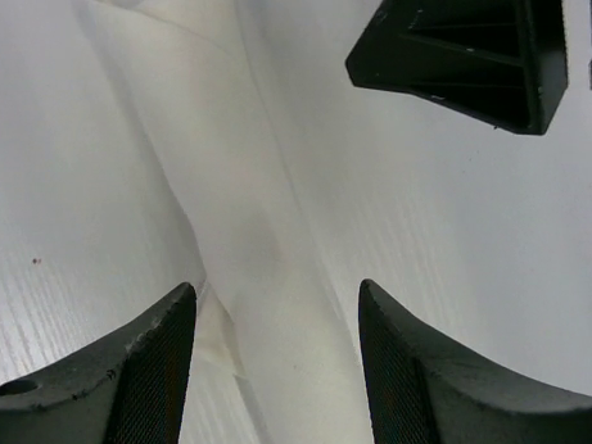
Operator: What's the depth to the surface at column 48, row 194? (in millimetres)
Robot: 208 millimetres
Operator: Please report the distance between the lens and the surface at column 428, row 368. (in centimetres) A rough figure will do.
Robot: 9 centimetres
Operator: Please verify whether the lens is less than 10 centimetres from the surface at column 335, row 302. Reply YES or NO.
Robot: NO
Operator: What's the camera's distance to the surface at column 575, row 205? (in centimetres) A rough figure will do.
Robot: 29 centimetres
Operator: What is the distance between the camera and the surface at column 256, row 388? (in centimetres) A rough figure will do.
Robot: 23 centimetres
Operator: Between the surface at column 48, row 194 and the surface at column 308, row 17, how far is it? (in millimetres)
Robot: 145 millimetres
